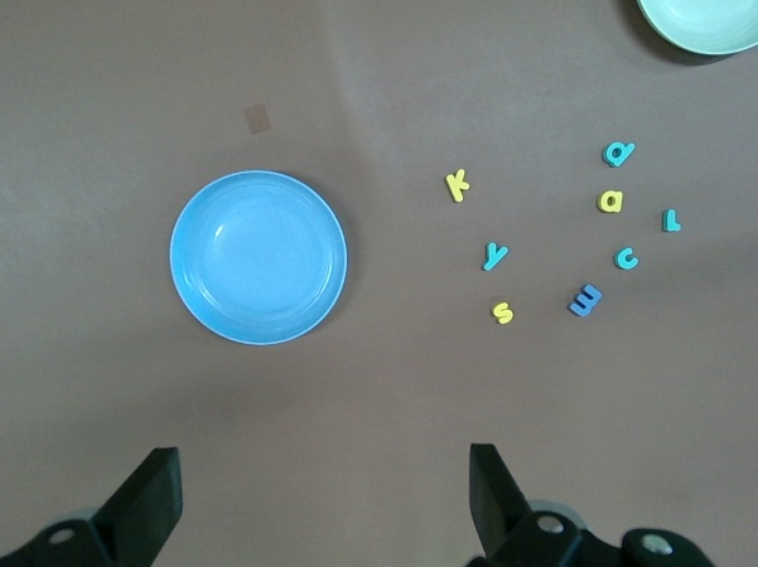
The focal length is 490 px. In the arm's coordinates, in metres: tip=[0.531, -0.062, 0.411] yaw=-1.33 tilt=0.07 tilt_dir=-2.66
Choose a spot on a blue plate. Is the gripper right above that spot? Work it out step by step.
Blue plate: pixel (257, 258)
Where the gripper would land: (343, 271)
Error right in the picture ≈ -0.099 m
Error up in the picture ≈ 0.015 m
Picture right, in the arm's axes = (cos(yaw), sin(yaw)) = (cos(-1.33), sin(-1.33)) = (0.238, -0.971)
Picture up, in the arm's axes = (-sin(yaw), cos(yaw)) = (0.971, 0.238)
Move = error right * picture right + error up * picture up = -0.099 * (0.238, -0.971) + 0.015 * (0.971, 0.238) = (-0.009, 0.100) m
Target = tip + move = (0.531, -0.062) + (-0.009, 0.100) = (0.522, 0.038) m
Length of the move = sqrt((-0.009)^2 + 0.100^2) = 0.100 m
Lined up (within 0.02 m)? 0.100 >= 0.02, so no
